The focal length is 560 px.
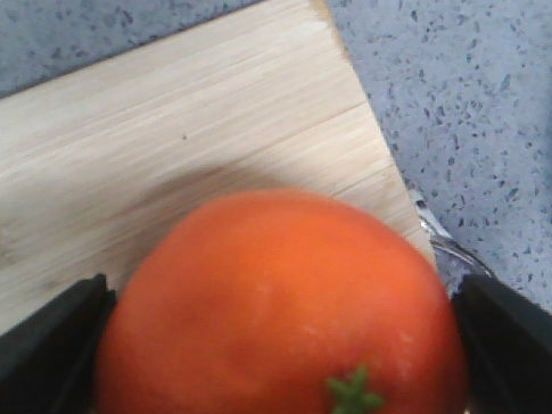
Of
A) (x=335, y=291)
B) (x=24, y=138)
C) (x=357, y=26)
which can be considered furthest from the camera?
(x=357, y=26)

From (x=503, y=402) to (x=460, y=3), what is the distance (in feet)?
0.422

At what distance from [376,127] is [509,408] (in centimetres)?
8.1

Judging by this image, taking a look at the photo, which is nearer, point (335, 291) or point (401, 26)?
point (335, 291)

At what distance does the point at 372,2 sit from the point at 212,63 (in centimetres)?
5.9

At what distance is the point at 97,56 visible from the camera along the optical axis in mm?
146

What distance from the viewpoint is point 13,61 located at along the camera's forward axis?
14.1cm

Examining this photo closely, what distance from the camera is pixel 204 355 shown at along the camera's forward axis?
3.26 inches

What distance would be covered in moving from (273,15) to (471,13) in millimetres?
72

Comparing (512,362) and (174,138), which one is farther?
(174,138)

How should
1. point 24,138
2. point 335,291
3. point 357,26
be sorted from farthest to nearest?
point 357,26
point 24,138
point 335,291

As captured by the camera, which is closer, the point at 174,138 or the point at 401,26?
the point at 174,138

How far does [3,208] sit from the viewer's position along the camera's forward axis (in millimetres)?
128

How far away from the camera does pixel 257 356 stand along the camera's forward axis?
0.266 ft

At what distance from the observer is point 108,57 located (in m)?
0.147

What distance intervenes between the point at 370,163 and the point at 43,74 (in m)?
0.088

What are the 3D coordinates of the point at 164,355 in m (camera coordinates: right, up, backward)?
(-0.017, -0.022, -0.085)

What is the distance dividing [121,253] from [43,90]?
0.042 metres

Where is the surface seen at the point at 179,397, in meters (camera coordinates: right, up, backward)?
(-0.014, -0.027, -0.082)

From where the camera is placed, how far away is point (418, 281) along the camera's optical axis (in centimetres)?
9.7

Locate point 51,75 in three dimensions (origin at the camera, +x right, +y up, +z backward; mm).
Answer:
(-57, 34, -143)

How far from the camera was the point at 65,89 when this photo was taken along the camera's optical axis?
130 millimetres

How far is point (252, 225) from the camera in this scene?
95 mm
